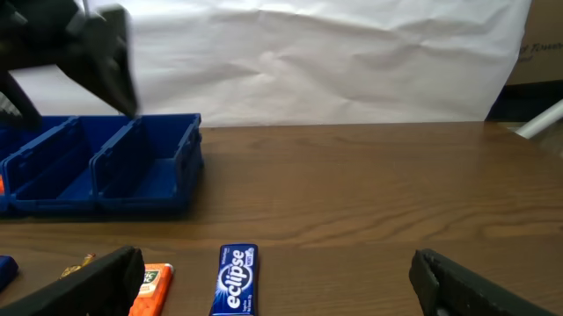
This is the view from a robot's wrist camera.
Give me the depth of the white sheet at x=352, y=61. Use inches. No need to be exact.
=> 22
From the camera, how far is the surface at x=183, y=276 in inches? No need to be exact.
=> 11
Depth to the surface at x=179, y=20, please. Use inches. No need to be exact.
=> 19
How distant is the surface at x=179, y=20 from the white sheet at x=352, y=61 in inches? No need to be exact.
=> 13
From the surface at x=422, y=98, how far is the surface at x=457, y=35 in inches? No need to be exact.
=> 5
